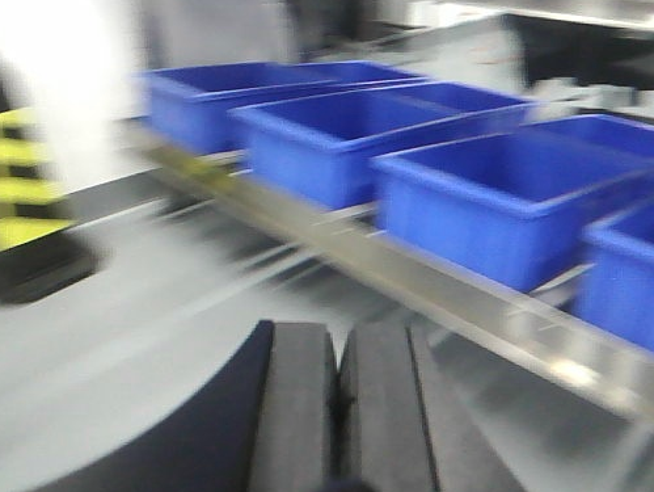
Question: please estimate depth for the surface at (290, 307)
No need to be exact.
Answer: Roughly 1.8 m

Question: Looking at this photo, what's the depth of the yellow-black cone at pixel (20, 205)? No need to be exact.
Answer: Roughly 2.0 m

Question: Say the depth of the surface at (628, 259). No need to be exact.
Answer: Roughly 0.9 m

